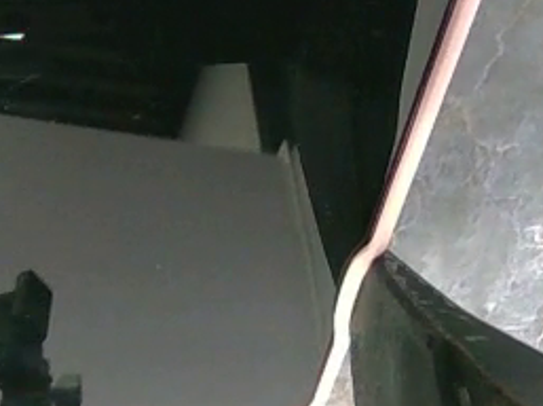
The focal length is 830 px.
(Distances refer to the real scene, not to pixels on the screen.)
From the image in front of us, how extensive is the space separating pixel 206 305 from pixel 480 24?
0.204 feet

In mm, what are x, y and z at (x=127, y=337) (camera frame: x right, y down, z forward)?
(-26, 24, 147)

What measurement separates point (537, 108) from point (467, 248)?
36mm

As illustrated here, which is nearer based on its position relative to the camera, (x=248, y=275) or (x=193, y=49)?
(x=193, y=49)

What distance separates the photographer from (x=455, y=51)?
0.340 feet

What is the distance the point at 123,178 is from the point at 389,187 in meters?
0.038

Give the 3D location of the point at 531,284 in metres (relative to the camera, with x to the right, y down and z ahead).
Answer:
(0.051, 0.016, 0.175)

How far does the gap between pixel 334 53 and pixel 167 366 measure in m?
0.078

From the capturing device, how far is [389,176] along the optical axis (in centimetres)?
12.0

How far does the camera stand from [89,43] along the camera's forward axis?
0.095 meters

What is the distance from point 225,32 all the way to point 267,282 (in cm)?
5.3

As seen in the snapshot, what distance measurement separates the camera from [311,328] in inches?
5.92

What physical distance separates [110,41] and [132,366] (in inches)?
3.07

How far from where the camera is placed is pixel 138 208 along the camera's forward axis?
0.120 m

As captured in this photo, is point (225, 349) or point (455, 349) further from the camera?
point (225, 349)

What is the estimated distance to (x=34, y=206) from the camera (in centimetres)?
11.7

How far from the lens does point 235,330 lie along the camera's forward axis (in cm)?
14.8

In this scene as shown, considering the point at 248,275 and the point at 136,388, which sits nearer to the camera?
the point at 248,275

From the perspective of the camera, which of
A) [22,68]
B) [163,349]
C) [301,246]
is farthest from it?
[163,349]

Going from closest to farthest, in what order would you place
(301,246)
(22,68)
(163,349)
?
(22,68), (301,246), (163,349)

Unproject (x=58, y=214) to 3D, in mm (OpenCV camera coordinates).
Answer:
(-31, 2, 119)

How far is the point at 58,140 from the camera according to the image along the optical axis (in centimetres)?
10.7

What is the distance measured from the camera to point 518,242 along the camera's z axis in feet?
0.532
